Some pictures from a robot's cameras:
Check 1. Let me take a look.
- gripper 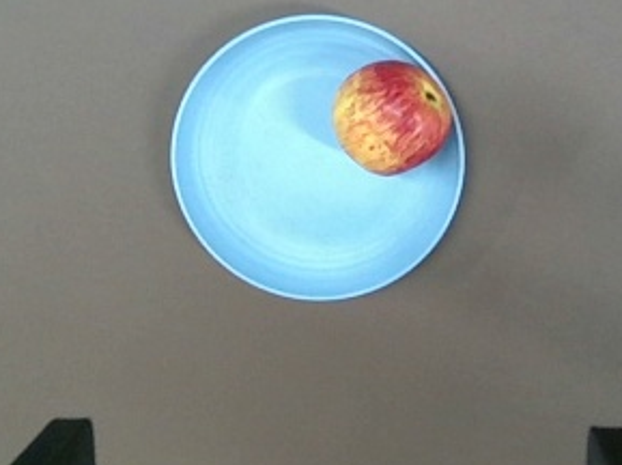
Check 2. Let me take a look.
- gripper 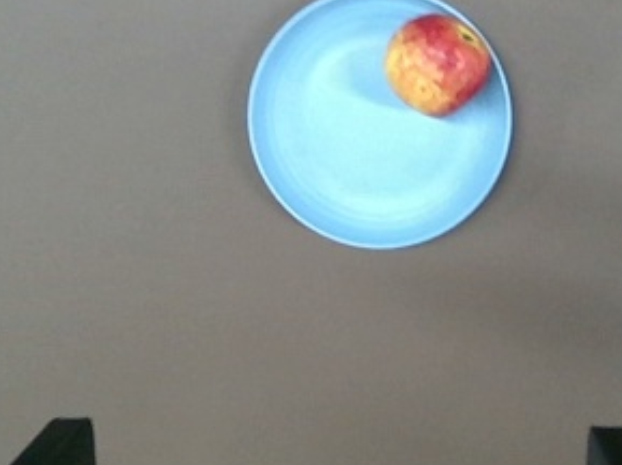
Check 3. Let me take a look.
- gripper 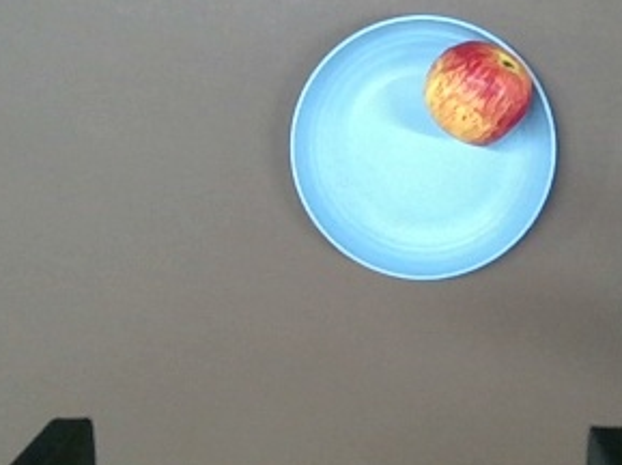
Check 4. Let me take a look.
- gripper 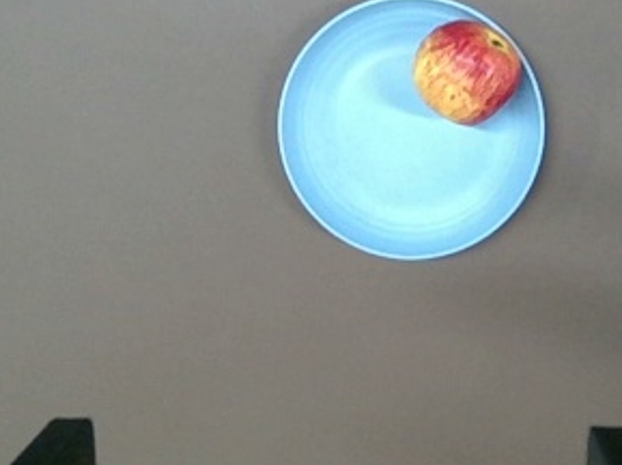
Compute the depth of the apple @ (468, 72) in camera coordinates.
54.7 centimeters.
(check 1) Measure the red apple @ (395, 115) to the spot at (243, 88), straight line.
12.3 centimeters.
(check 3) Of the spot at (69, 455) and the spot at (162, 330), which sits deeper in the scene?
The spot at (162, 330).
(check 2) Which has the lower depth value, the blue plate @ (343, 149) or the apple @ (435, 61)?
The apple.
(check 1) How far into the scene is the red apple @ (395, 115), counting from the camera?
50.3 centimeters.
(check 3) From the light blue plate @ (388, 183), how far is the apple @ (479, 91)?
12.4 centimeters.
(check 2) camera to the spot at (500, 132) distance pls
61.9 centimeters.
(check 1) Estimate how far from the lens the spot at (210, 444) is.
67.3 centimeters.
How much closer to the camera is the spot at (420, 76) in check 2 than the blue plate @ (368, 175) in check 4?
8.5 centimeters.
